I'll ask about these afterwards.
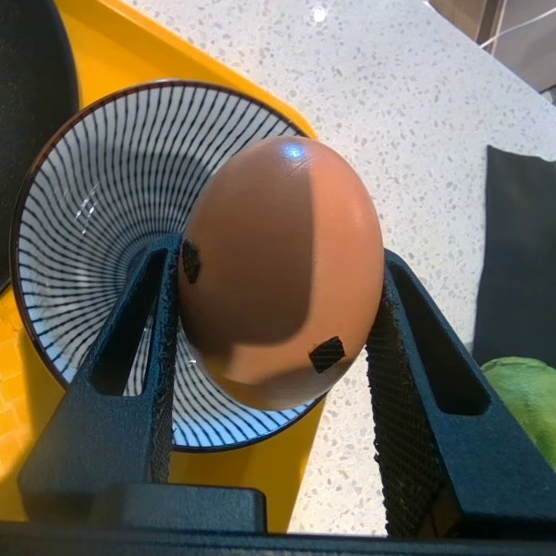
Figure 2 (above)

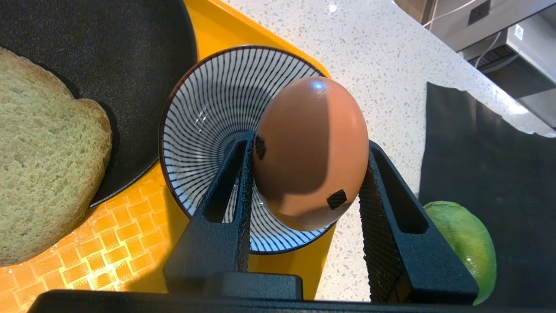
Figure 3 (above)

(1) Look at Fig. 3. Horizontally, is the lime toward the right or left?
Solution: Right
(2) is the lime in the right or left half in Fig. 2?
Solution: Right
